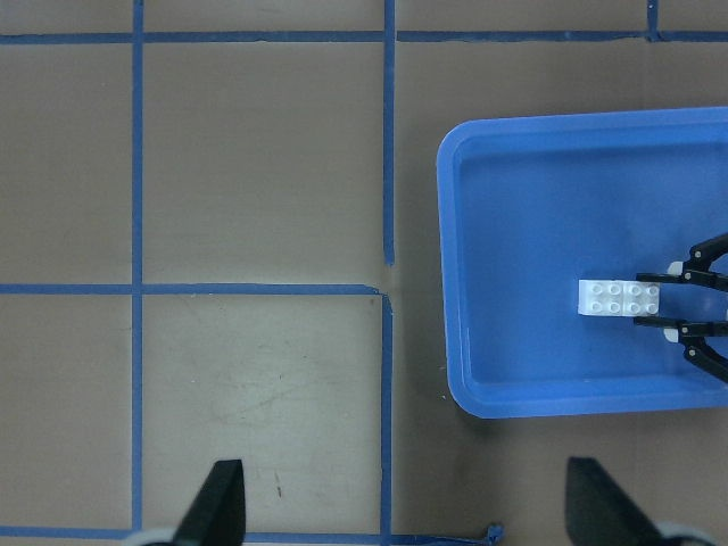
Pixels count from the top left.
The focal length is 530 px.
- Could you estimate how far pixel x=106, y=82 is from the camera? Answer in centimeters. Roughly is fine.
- 51 centimetres
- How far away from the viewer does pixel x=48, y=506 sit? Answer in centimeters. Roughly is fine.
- 51 centimetres
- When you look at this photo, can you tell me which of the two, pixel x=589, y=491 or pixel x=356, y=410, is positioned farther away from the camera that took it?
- pixel x=356, y=410
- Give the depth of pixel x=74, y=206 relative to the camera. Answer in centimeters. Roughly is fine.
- 51 centimetres
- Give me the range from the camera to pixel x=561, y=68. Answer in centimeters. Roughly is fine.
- 50 centimetres
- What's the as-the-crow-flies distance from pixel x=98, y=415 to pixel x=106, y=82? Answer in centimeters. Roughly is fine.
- 32 centimetres
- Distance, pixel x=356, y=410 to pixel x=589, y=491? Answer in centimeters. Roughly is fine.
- 39 centimetres
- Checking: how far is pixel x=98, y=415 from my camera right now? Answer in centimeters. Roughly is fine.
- 51 centimetres
